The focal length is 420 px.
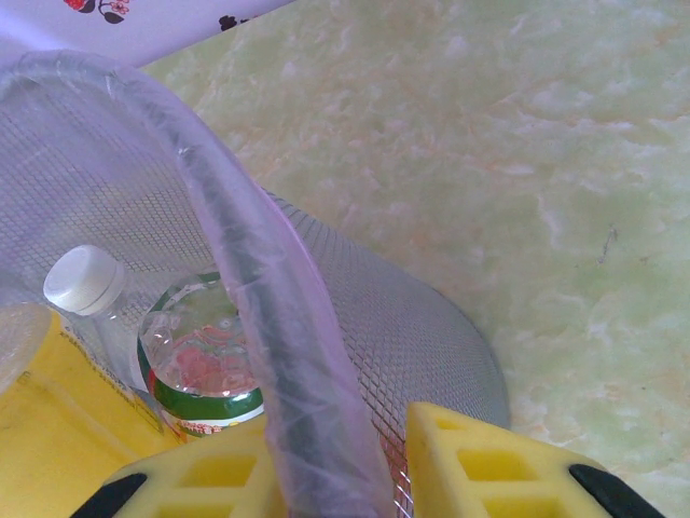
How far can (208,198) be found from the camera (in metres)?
0.068

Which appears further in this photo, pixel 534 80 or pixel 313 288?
pixel 534 80

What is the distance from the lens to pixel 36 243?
18.8cm

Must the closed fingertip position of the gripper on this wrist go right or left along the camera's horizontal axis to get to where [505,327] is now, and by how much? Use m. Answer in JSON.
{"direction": "right", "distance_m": 0.112}

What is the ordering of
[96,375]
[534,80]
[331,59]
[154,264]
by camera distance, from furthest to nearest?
[331,59] → [534,80] → [154,264] → [96,375]

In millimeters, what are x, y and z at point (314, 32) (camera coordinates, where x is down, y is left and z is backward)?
(-242, 36, -446)

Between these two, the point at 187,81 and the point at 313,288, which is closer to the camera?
the point at 313,288

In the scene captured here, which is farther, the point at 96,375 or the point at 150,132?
the point at 96,375

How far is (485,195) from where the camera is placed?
0.328m

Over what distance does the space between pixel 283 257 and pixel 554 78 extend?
0.334 m

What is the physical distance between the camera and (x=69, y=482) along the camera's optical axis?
0.343ft

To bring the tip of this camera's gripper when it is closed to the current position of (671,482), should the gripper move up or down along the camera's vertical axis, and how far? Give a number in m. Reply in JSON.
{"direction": "down", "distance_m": 0.095}

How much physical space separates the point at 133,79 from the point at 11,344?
0.075 metres

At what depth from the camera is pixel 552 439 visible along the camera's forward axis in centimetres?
27.8

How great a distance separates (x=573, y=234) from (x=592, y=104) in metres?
0.097

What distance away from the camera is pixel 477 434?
7.4cm

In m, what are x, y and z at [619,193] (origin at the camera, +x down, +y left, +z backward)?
(-0.045, -0.185, -0.284)

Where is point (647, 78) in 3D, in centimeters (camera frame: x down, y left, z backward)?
(-12.5, -20.7, -28.7)

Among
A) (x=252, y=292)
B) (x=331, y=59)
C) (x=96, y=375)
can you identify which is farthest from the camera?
(x=331, y=59)

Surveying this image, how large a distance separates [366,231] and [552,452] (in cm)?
31.3

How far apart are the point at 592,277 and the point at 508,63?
0.183 m

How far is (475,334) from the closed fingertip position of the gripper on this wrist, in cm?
23.4

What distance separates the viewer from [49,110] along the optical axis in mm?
132

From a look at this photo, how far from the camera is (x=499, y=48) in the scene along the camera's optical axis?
0.343 metres

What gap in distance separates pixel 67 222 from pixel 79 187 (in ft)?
0.082

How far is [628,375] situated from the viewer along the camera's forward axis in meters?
0.264

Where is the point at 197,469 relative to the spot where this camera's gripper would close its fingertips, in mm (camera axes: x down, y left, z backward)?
(-2, 27, 24)
